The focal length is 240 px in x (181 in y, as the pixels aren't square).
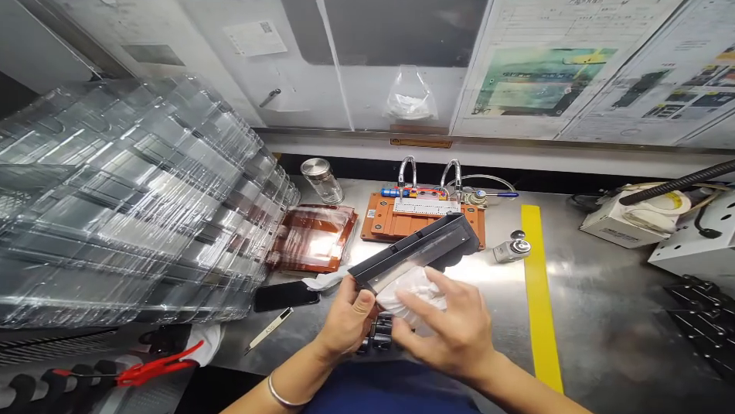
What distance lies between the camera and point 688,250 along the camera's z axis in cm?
49.8

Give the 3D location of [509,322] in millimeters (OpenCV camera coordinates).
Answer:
(332, 358, 525)

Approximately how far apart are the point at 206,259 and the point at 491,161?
0.708 m

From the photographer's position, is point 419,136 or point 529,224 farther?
point 529,224

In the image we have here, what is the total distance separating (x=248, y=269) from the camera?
571 millimetres

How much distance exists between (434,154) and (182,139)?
52.9cm

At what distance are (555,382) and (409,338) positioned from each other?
0.511 meters

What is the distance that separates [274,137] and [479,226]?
623 millimetres

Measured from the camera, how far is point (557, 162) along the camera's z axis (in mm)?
634

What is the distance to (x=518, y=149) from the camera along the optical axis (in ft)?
2.035

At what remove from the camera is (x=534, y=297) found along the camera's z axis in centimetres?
55.1

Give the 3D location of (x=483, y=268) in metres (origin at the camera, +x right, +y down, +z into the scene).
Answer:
(0.322, 0.224, 0.640)

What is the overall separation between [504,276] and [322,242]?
49.7 centimetres

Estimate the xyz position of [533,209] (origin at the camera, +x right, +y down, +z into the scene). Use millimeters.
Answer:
(484, 9, 686)

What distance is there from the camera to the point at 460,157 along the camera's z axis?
2.139 feet

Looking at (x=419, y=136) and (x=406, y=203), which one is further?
(x=406, y=203)

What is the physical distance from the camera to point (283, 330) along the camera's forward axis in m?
0.572

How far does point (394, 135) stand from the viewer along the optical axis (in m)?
0.595

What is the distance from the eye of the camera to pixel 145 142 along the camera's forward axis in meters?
0.356

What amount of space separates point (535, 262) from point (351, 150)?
0.634m
